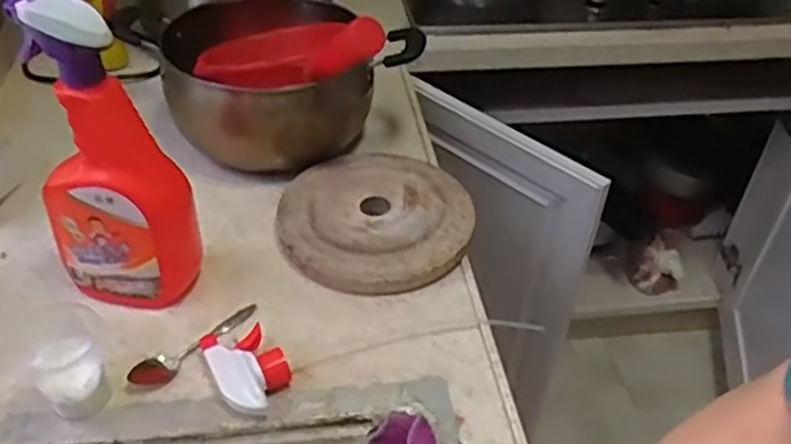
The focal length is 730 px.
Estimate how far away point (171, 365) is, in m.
0.641
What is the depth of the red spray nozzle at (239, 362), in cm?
62.4
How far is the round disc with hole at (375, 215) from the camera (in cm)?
79.4
